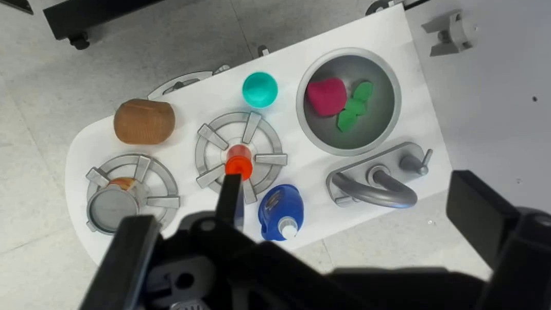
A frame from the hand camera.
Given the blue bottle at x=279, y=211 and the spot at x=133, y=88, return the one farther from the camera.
spot at x=133, y=88
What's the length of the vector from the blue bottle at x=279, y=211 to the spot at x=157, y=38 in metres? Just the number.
0.670
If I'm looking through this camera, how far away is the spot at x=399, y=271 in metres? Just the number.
0.098
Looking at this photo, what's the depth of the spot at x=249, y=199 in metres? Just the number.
0.560
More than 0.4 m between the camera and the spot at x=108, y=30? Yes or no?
yes
